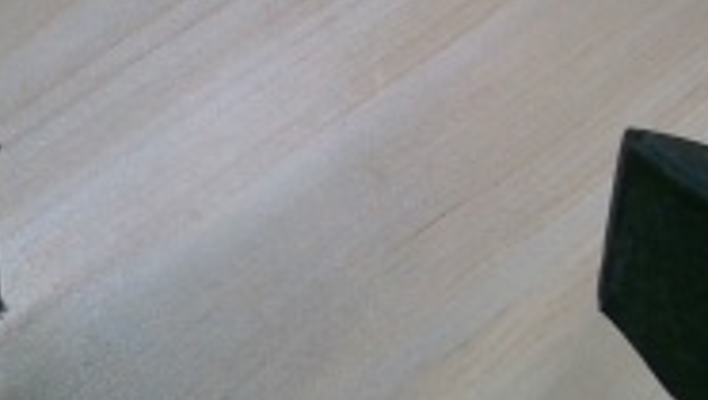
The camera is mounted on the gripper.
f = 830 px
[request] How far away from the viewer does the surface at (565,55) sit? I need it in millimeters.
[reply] 175 millimeters
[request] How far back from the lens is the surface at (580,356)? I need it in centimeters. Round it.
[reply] 15 centimeters
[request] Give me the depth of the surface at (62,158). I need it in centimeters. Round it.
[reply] 13 centimeters
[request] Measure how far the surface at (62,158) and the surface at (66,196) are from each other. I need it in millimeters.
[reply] 7 millimeters
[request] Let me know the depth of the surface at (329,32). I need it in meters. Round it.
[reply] 0.16 meters
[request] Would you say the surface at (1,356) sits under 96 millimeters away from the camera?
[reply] No
